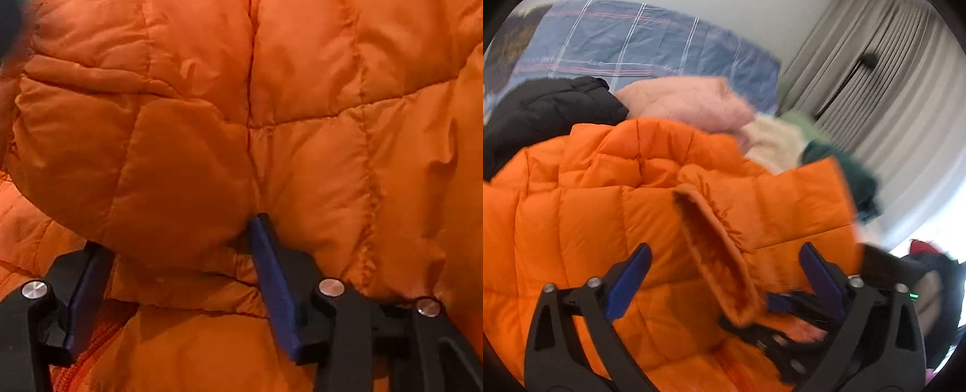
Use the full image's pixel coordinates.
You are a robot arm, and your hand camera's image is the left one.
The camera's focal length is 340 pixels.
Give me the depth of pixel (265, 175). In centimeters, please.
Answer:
The z-distance from the camera to pixel (265, 175) is 11.7 cm.
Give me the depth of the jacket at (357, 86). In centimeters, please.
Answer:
The z-distance from the camera to the jacket at (357, 86) is 9.9 cm.
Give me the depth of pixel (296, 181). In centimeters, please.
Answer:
The z-distance from the camera to pixel (296, 181) is 11.1 cm.
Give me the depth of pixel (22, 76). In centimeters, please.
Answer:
The z-distance from the camera to pixel (22, 76) is 7.4 cm.
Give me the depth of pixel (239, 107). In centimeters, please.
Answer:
The z-distance from the camera to pixel (239, 107) is 11.7 cm.
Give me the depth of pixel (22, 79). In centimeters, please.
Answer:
The z-distance from the camera to pixel (22, 79) is 7.5 cm.
